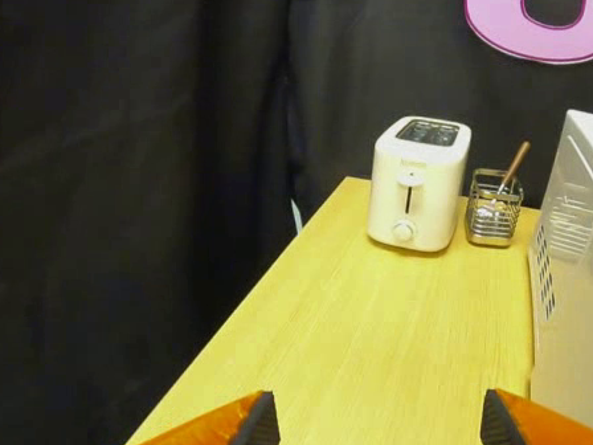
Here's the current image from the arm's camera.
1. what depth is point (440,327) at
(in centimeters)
approx. 45 cm
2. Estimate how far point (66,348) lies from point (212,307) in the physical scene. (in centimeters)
approx. 30 cm
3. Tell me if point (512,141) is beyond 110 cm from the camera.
no
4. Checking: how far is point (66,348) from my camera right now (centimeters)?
approx. 44 cm
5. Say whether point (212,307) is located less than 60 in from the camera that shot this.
yes
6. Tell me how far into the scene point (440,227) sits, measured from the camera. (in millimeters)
approx. 555 mm
